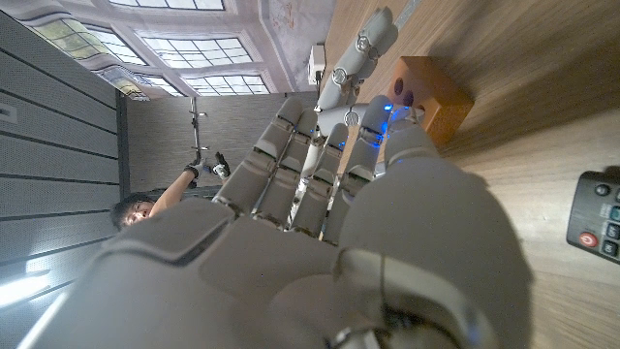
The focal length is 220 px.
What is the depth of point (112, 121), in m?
1.896
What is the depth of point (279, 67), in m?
0.904
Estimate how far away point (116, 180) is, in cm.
193.1
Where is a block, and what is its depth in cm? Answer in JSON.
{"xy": [433, 91], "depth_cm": 23.0}
